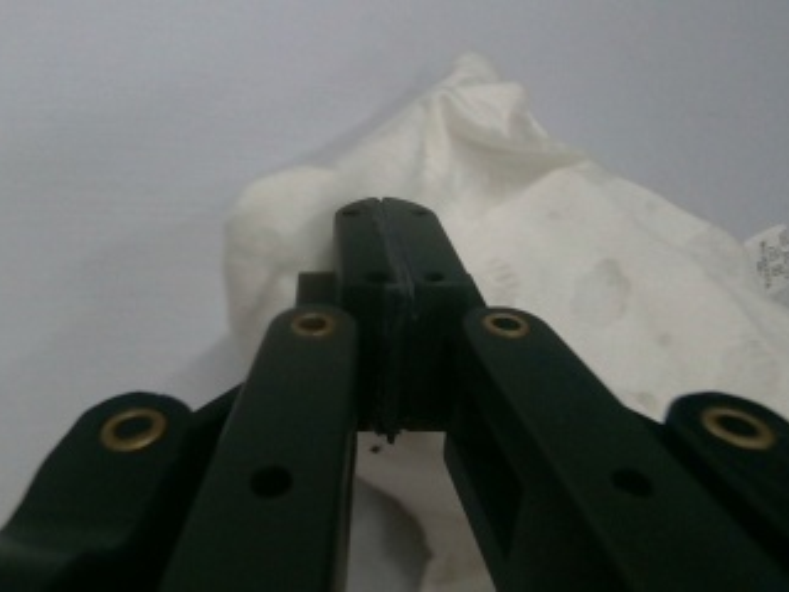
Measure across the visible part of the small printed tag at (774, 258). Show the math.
Physical size ≈ 2.0 cm
Edge pixels: (764, 233), (786, 285)
Size in the image = √((786 - 764)² + (285 - 233)²) = 56 px
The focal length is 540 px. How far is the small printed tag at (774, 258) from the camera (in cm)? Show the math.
Depth = focal length × physical size / size in the image = 540 × 2.0 / 56 = 19.3 cm
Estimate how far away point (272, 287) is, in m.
0.119
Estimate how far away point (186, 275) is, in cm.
13.5
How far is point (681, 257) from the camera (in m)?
0.134
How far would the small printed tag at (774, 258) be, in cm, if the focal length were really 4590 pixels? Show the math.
Depth = focal length × physical size / size in the image = 4590 × 2.0 / 56 = 163.9 cm
